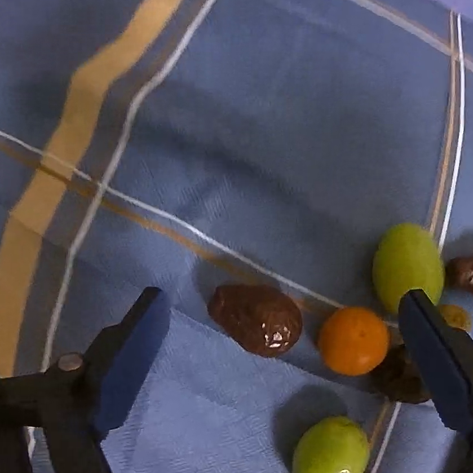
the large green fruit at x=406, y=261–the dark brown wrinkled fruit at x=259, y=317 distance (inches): 3.0
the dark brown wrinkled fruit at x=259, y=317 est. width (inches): 1.6
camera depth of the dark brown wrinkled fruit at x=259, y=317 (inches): 5.6
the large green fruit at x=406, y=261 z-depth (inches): 6.3
